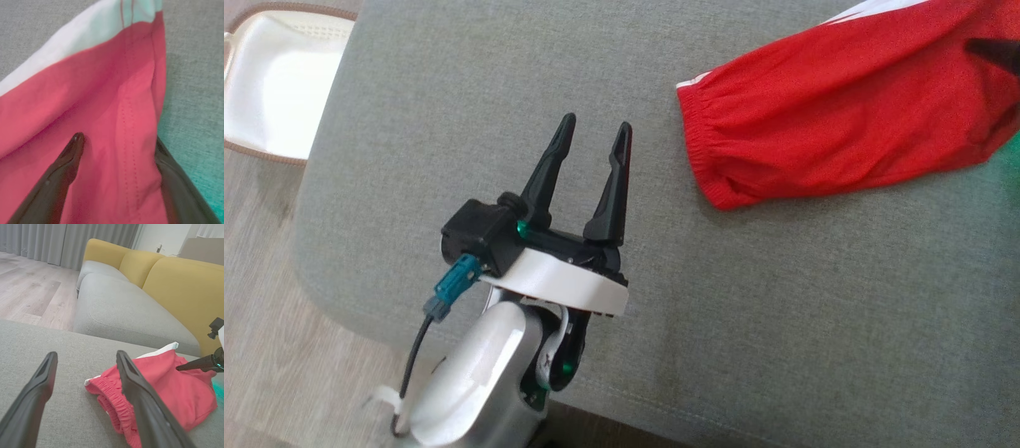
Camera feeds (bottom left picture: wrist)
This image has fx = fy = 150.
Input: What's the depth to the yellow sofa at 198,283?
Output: 94.6 cm
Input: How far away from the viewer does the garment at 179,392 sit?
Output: 28.8 cm
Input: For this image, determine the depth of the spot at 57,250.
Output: 316.2 cm
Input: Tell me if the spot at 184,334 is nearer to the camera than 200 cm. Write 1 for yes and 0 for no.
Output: 1
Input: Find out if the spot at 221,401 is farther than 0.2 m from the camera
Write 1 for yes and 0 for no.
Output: 1
